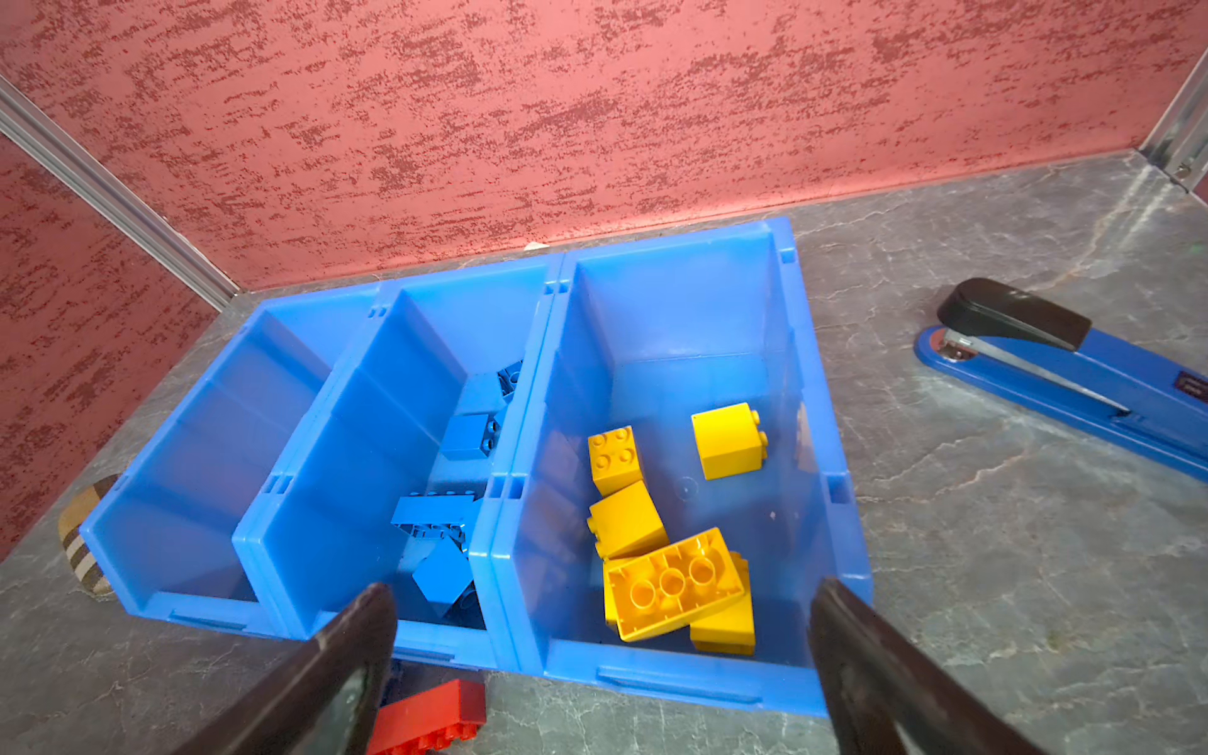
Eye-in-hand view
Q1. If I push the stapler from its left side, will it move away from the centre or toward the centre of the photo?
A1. away from the centre

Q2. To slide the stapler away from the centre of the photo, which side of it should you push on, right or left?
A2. left

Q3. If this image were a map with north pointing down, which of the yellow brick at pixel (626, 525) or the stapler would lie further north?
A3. the yellow brick

